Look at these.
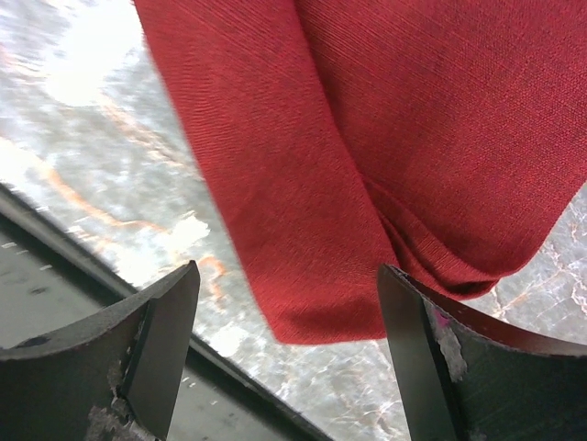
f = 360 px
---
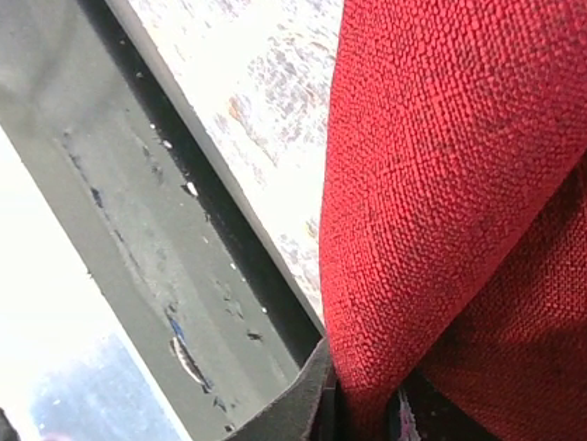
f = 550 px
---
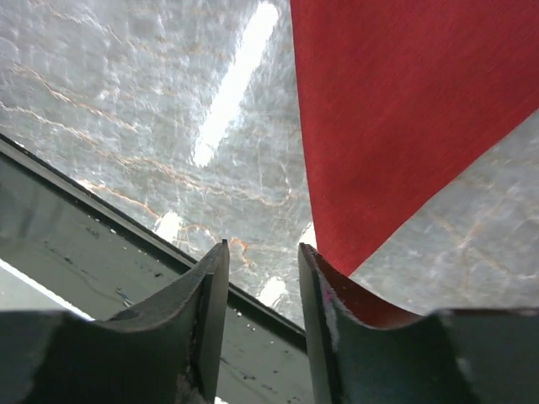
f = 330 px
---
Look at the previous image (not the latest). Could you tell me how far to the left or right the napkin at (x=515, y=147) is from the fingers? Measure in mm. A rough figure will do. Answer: Measured left/right from the fingertips, the napkin at (x=515, y=147) sits 24 millimetres to the right.
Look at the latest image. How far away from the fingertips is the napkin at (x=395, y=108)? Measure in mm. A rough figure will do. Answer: Measured at the fingertips, my distance to the napkin at (x=395, y=108) is 120 millimetres.
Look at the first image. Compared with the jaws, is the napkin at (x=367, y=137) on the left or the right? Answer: Aligning the TCP with the napkin at (x=367, y=137) requires a shift to the right.
